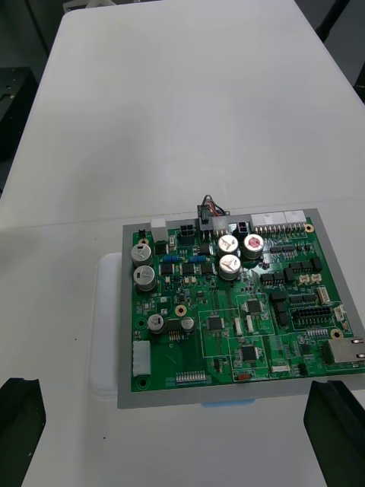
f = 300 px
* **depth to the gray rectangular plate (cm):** 21.4
